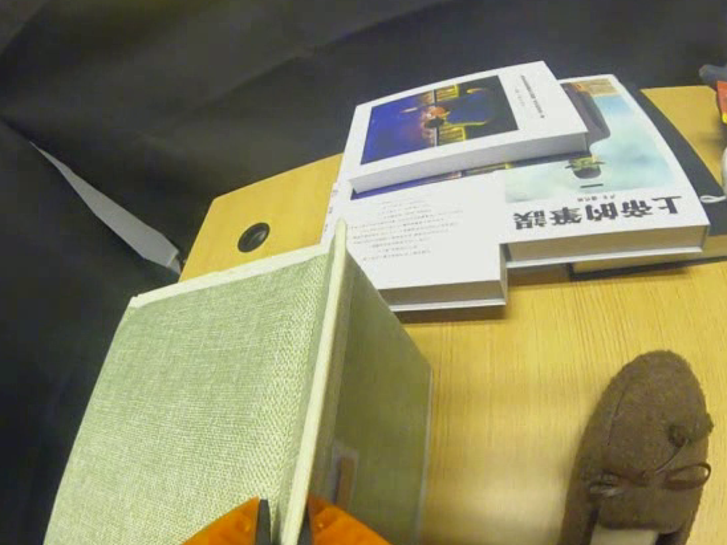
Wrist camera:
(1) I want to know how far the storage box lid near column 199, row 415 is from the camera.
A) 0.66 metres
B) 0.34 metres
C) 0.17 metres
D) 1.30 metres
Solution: C)
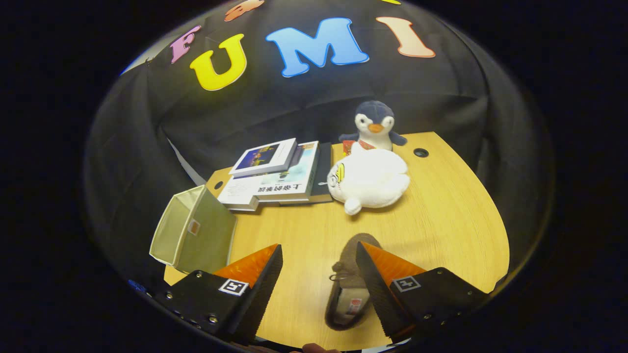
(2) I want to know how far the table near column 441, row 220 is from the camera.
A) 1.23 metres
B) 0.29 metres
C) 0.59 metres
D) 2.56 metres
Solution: B)
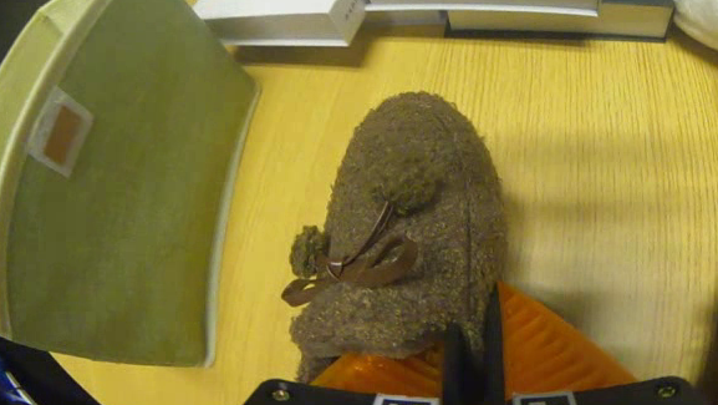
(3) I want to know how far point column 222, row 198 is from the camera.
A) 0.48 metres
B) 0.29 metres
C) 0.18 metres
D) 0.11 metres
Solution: B)
